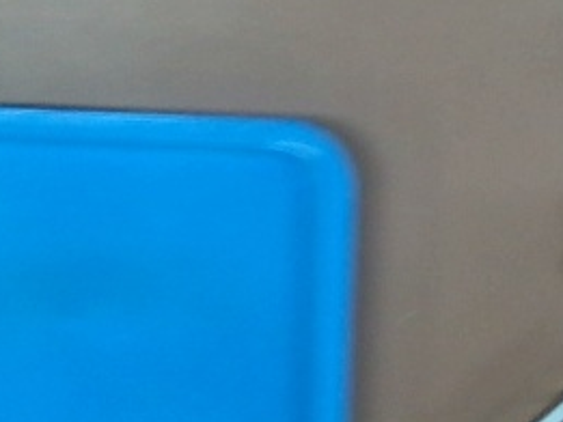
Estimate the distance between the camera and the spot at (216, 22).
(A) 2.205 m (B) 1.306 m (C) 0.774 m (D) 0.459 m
(D) 0.459 m
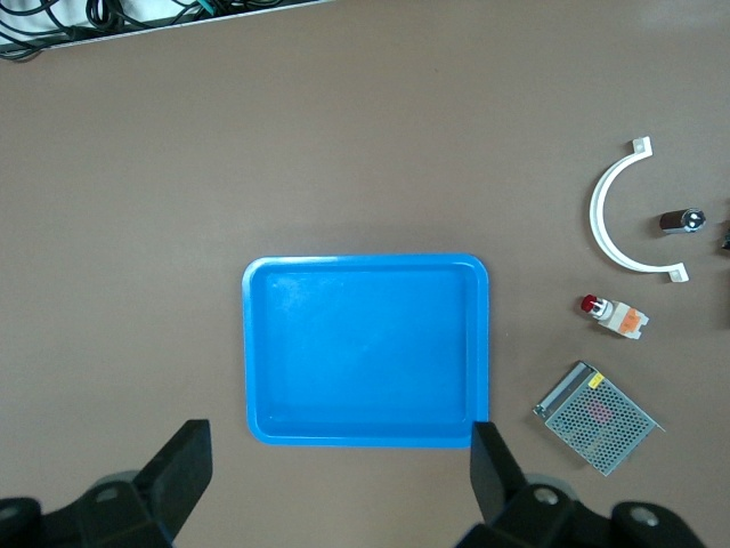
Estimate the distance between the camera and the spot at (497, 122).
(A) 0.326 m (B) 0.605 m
(B) 0.605 m
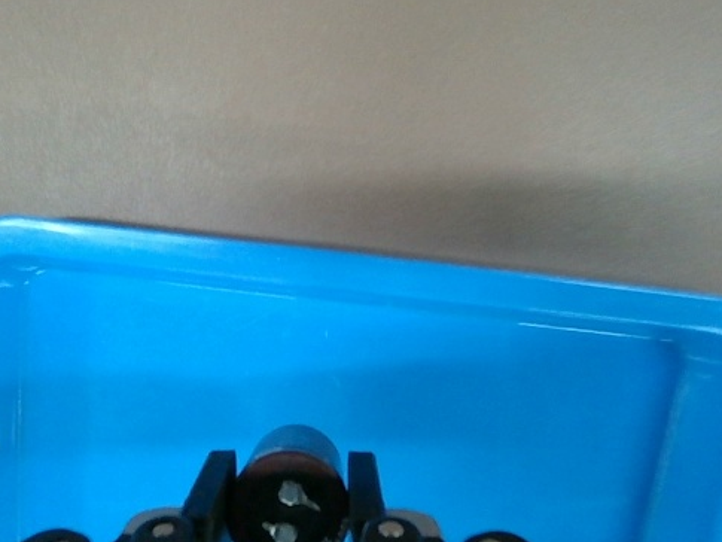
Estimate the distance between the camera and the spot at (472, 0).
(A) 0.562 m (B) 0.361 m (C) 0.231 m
(C) 0.231 m
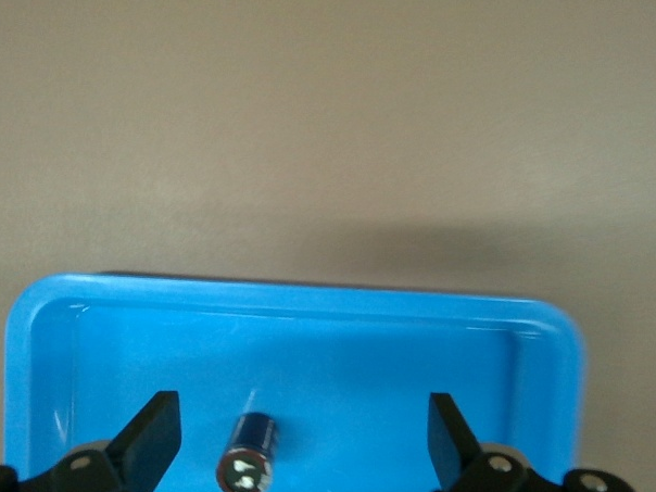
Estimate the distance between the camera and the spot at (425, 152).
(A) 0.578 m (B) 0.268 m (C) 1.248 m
(B) 0.268 m
